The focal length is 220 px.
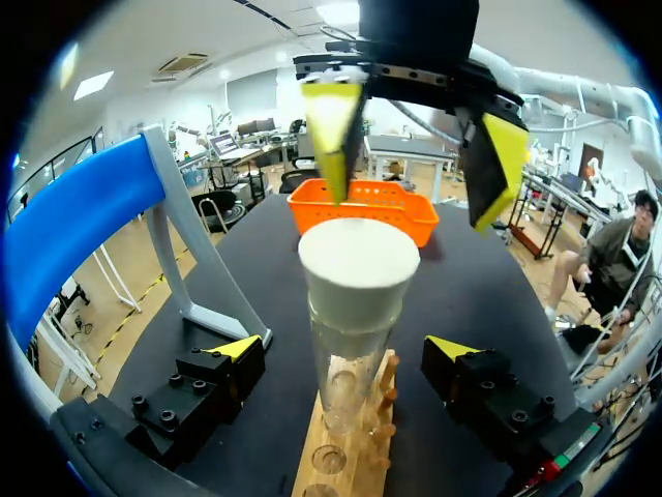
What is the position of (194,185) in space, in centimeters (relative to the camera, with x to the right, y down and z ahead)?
(-306.2, -152.4, 365.4)

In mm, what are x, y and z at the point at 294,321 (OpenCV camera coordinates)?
(-65, 86, 289)

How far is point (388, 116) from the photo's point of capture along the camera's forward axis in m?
4.085

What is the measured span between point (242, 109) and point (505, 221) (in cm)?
631.1

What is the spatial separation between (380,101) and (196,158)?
3884mm

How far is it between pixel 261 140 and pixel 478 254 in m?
5.290

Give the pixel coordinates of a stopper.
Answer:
[359, 271]

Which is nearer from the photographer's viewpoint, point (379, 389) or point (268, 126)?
point (379, 389)

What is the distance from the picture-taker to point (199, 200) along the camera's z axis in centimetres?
97.1

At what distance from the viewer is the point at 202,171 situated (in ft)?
12.469

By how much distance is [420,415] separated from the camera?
0.179 metres

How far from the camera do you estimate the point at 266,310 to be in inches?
11.92

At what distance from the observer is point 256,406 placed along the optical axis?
0.617ft

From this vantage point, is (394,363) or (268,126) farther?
(268,126)

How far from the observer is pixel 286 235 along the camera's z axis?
1.537 feet

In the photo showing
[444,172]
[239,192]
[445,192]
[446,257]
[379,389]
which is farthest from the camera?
[444,172]

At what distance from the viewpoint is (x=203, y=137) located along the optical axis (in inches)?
73.70

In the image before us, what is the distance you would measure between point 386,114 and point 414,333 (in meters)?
5.113
